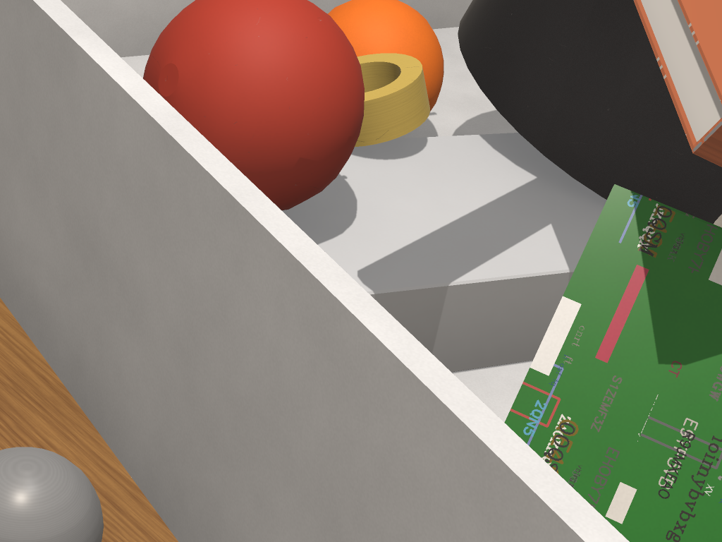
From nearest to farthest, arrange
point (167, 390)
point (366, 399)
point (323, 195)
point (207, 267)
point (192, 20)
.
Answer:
point (366, 399) → point (207, 267) → point (167, 390) → point (192, 20) → point (323, 195)

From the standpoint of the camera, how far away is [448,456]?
290mm

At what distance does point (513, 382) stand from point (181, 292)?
0.564ft

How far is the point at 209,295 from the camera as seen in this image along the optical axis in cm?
36.4

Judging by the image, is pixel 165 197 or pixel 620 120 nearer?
pixel 165 197

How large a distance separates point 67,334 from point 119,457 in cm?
4.7

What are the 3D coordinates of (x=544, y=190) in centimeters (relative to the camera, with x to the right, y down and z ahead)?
(7.5, -3.3, 55.0)

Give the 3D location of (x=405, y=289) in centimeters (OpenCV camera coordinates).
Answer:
(1.6, 0.6, 46.6)

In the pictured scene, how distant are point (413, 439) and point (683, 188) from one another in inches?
10.91

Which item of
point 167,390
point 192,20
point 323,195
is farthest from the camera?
point 323,195

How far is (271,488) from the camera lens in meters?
0.35

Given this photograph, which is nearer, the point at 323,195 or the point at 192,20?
the point at 192,20

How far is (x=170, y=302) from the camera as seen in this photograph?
1.255 ft

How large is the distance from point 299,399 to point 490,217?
20.4cm

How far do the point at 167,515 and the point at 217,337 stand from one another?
75mm

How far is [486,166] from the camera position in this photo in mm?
558

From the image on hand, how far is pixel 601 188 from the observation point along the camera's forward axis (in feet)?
1.78

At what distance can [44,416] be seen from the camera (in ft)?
1.45

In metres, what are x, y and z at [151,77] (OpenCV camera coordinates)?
(-0.071, -0.066, 0.457)

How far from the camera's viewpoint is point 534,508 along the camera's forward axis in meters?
0.27

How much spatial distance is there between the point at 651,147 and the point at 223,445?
0.24m

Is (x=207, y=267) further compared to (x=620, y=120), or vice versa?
(x=620, y=120)

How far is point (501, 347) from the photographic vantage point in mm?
506
